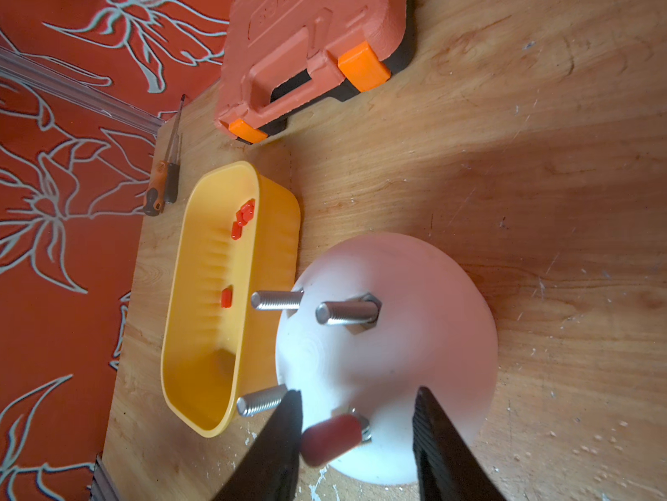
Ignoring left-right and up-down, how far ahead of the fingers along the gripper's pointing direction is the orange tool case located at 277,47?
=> Approximately 0.285 m
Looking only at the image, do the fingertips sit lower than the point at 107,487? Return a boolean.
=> False
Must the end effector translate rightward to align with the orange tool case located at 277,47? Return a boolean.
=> False
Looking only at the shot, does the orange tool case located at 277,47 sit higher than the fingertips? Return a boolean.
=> True
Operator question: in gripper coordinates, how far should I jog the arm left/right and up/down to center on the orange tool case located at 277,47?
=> 0.089 m to the left; 0.129 m up
